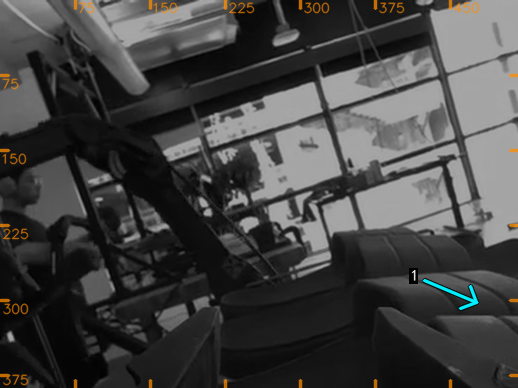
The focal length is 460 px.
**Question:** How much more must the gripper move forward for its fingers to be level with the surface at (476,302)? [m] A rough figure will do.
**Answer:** 0.07 m.

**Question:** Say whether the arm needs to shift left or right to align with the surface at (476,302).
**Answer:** Right.

